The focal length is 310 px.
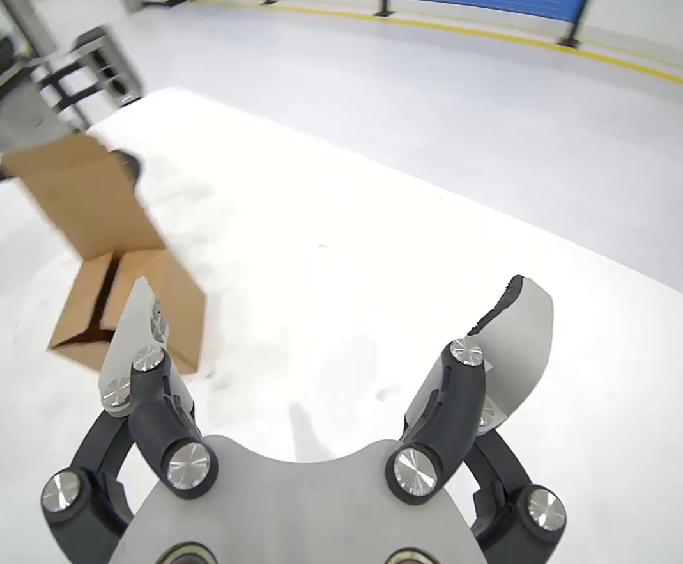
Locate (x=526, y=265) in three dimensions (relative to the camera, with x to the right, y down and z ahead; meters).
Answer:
(0.171, -0.015, 0.301)

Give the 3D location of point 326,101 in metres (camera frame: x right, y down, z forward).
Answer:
(-0.116, -1.099, 1.800)

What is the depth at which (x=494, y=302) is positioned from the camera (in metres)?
0.284

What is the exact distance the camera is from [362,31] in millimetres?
2351

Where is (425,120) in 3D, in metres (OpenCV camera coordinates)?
(0.434, -0.858, 1.623)

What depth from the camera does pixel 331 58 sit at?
2.115 meters

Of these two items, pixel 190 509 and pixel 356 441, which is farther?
pixel 356 441

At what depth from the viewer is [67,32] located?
274.3 centimetres

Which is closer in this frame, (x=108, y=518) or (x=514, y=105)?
(x=108, y=518)

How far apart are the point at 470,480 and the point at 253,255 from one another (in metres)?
0.268

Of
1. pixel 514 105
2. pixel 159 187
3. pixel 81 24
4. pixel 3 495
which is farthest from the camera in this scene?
pixel 81 24

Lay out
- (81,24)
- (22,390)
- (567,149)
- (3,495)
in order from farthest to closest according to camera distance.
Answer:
(81,24) > (567,149) > (22,390) > (3,495)

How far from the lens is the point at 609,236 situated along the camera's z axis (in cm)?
116.7

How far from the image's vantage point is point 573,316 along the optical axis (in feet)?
0.892

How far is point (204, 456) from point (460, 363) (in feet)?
0.199

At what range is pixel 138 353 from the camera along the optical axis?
0.085 meters

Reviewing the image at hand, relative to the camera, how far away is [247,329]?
283 mm

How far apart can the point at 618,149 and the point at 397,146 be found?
3.340 ft

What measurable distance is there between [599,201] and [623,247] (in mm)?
234

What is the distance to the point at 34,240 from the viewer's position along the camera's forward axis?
1.206ft

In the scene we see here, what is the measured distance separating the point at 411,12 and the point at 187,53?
195.4cm

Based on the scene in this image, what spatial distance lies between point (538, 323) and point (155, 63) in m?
3.443

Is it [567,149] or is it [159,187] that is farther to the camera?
[567,149]
